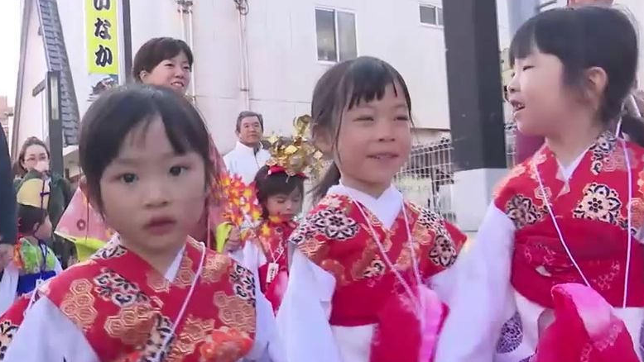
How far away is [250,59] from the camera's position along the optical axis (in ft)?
40.9

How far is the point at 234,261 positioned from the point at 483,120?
2385 mm

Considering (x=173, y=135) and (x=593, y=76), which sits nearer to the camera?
(x=173, y=135)

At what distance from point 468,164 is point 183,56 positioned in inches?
62.3

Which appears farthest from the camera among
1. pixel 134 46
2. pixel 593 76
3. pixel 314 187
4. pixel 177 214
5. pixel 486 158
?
pixel 134 46

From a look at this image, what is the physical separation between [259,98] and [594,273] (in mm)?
10911

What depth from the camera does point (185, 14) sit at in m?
12.3

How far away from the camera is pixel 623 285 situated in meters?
1.87

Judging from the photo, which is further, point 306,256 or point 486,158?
point 486,158

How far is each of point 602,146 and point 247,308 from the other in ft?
3.21

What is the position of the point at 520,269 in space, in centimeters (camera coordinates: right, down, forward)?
(50, 22, 200)

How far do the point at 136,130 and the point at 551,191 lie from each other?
1031 millimetres

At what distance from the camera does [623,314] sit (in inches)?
73.3

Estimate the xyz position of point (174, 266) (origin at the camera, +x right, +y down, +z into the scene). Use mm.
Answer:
(-320, 186, 1692)

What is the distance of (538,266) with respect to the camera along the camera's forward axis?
1944 mm

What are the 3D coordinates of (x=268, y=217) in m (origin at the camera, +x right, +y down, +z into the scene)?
(-0.28, 0.19, 4.14)

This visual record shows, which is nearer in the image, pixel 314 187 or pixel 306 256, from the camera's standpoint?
pixel 306 256

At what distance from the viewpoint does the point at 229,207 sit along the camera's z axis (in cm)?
372

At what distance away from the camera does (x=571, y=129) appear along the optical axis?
6.58ft

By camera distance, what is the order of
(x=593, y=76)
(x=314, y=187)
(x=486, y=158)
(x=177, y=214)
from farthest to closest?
1. (x=486, y=158)
2. (x=314, y=187)
3. (x=593, y=76)
4. (x=177, y=214)

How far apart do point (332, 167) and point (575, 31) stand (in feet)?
2.74

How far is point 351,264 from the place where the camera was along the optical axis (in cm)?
207

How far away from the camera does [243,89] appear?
1236 centimetres
